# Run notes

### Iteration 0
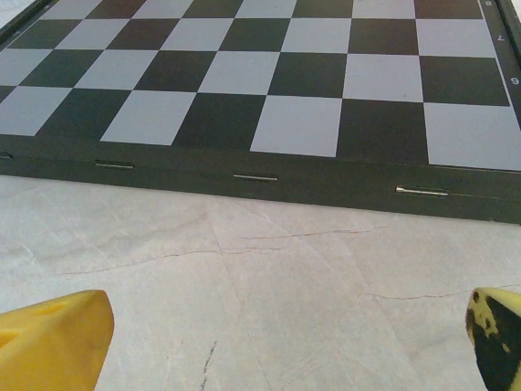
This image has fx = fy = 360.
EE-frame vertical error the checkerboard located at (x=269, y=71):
up 3 cm
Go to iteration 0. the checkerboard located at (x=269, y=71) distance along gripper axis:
14 cm

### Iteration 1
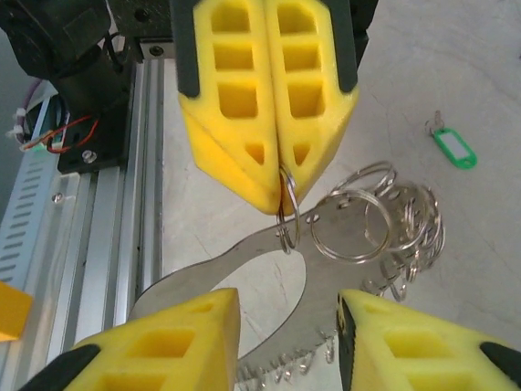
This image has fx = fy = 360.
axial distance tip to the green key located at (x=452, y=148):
23 cm
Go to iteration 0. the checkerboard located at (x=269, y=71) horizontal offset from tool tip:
left 1 cm
